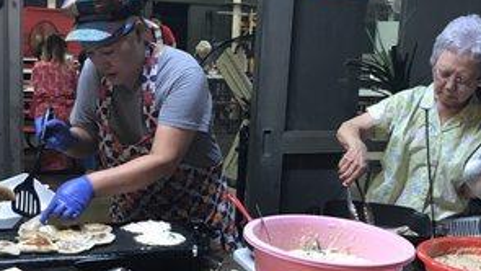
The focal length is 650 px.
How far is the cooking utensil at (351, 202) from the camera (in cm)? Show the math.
Endpoints: (347, 187), (357, 221)
Actual size: about 10.0 cm
Size in the image = sqrt((357 - 347)^2 + (221 - 187)^2) = 35 px
Depth = focal length * actual size / size in the image = 650 * 10.0 / 35 = 185.7 cm
